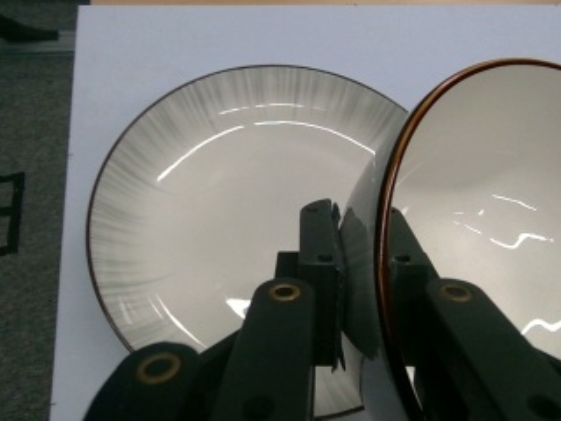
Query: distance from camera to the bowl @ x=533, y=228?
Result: 11.5 centimeters
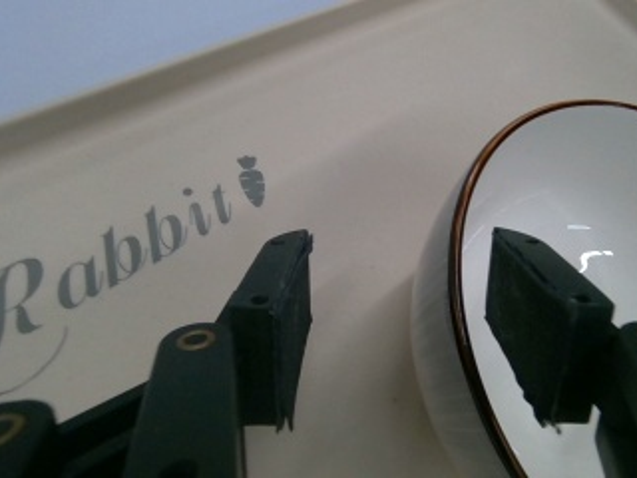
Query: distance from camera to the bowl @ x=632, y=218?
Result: 12.9 centimeters
